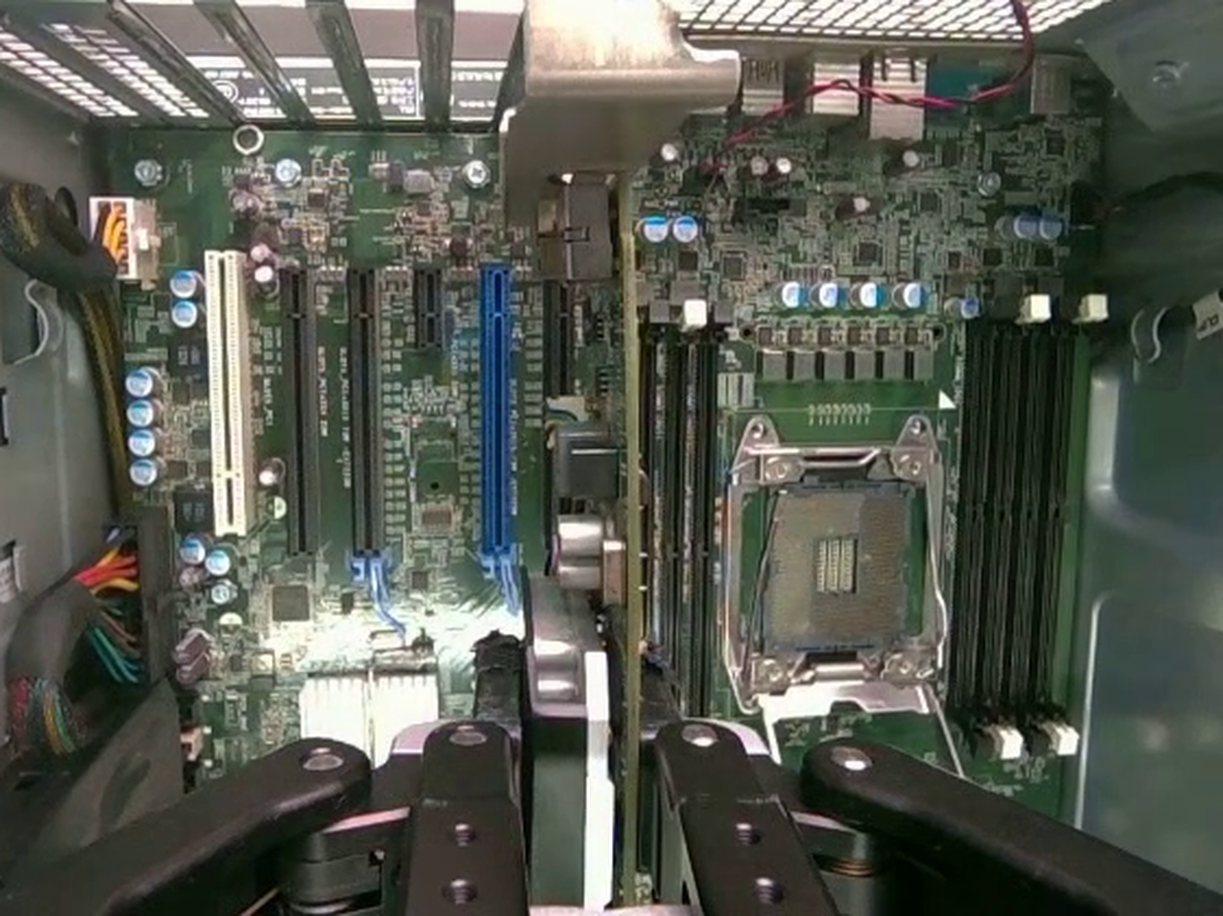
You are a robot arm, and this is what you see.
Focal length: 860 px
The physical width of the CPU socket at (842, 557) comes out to 7.7 cm.
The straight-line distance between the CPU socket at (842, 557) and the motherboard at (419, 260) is 17.3 cm.
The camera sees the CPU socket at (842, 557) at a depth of 29.1 cm.
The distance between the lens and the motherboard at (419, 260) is 27.0 cm.
